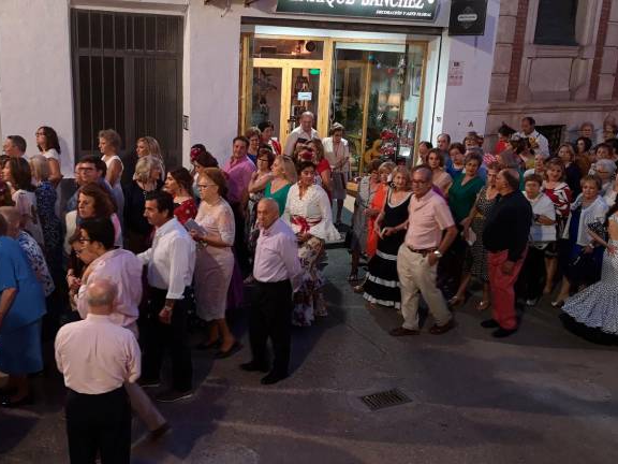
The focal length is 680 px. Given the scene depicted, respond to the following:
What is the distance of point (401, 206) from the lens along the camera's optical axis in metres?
7.23

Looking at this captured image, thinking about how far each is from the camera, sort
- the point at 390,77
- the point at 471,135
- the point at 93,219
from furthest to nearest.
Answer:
1. the point at 390,77
2. the point at 471,135
3. the point at 93,219

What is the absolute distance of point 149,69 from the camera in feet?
34.6

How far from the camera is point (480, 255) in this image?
7915 millimetres

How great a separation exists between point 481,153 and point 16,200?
5415 mm

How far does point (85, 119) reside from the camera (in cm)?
1031

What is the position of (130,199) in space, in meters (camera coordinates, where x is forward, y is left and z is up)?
(6.87, 1.83, 0.34)

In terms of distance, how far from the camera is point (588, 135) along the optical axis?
13374 mm

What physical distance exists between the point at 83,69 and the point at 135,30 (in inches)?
39.1

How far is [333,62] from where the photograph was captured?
13209mm

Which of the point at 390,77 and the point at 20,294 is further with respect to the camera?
the point at 390,77

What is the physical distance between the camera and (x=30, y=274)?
4.98m

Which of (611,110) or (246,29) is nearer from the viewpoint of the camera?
(246,29)

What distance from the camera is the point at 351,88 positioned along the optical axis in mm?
13744

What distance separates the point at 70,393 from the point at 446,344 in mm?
4328

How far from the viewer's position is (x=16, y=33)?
30.5 ft

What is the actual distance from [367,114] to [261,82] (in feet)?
7.90

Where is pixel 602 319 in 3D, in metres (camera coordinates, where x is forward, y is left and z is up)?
(7.16, -3.03, -0.90)

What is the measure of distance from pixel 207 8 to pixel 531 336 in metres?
6.73

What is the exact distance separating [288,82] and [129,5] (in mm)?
3831

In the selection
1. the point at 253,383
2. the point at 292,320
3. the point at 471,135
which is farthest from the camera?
the point at 471,135

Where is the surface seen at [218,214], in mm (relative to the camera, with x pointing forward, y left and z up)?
(6054, 815, 159)

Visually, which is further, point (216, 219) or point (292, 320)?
point (292, 320)
